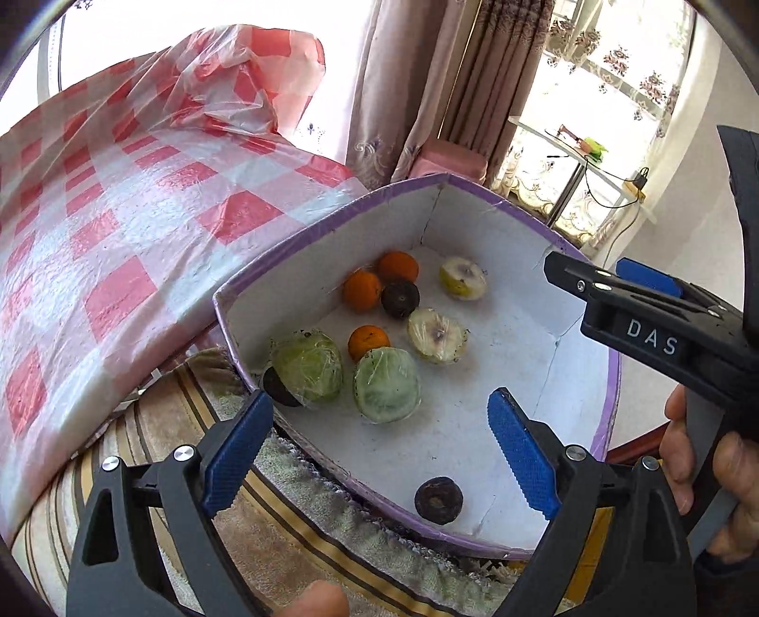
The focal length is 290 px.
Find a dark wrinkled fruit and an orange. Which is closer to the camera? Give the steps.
Dark wrinkled fruit: at (439, 500), depth ~ 18.4 cm
Orange: at (365, 339), depth ~ 25.1 cm
Comparison: 18.4 < 25.1
Closer to the camera: dark wrinkled fruit
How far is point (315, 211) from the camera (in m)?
0.218
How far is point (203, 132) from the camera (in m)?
0.301
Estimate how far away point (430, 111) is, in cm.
84.4
